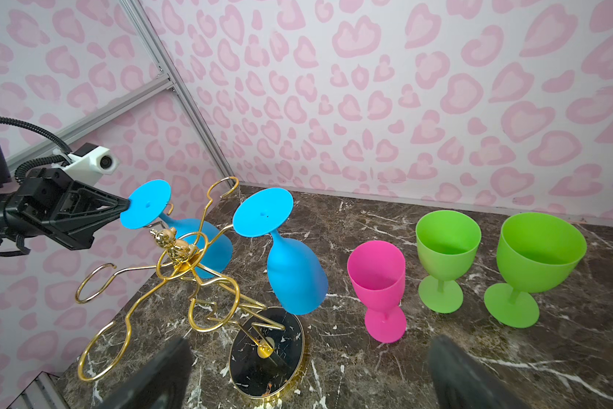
**Question:** Left of the end effector or right of it, where's the pink cup at x=377, y=260? Tell me briefly.
**Answer:** Going by the photo, right.

**Question:** Left of the end effector or right of it, where's the green cup at x=448, y=233? Tell me briefly.
**Answer:** Going by the photo, right.

**Question:** Left of the end effector or right of it, where's the thin blue disc at x=262, y=213? Tell me briefly.
**Answer:** Going by the photo, left.

**Question:** Moving forward 480 mm along where it's aimed, does the hand stay short of the thin blue disc at x=262, y=213?
**Answer:** nope

**Question:** Is the green cup at x=448, y=233 still farther away than 200 mm along the line the tool tip is pointing?
**Answer:** yep

**Question:** Tell me how much farther the gripper must advance to line up with the pink cup at x=377, y=260. No need to be exact. Tell me briefly.
**Answer:** 257 mm along the approach axis.

